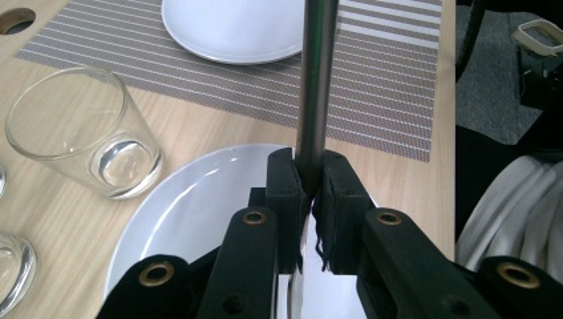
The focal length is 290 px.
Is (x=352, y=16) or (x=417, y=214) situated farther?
(x=352, y=16)

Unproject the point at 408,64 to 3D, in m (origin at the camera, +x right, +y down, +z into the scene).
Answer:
(0.140, -0.104, 0.315)

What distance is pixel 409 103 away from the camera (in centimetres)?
29.1

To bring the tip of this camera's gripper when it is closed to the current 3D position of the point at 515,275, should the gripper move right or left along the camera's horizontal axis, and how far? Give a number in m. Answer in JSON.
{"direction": "right", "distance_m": 0.038}

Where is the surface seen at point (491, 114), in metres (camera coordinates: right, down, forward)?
(0.795, -0.168, 1.077)

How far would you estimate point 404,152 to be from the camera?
0.265 meters

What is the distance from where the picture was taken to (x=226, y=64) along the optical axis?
31.4 cm

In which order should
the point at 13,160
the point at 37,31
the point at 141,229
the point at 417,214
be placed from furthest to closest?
1. the point at 37,31
2. the point at 13,160
3. the point at 417,214
4. the point at 141,229

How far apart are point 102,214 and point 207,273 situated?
8.50 inches

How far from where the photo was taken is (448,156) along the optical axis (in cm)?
26.3

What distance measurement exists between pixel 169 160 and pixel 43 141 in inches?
3.56

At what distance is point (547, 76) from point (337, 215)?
1.517 metres

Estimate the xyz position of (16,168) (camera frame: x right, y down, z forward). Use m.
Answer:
(-0.237, 0.008, 0.257)

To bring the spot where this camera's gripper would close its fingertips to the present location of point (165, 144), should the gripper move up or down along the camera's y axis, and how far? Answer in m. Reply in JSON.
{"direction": "up", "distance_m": 0.022}

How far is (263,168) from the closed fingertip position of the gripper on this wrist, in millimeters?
131

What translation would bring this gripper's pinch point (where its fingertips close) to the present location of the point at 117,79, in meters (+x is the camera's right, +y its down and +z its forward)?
(-0.119, -0.061, 0.077)

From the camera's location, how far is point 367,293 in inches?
2.96

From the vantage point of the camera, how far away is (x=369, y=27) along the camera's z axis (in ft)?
1.123

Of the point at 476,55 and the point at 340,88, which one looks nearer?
the point at 340,88

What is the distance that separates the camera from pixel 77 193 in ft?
0.807

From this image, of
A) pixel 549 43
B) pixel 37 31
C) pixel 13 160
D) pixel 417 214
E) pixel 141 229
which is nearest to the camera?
pixel 141 229

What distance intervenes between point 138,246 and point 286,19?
0.942 ft

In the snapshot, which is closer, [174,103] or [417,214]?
[417,214]

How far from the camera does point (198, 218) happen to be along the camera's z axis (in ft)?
0.749

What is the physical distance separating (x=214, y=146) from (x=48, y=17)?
0.944 feet

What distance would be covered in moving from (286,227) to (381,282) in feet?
0.092

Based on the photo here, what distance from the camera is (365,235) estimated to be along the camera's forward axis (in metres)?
0.074
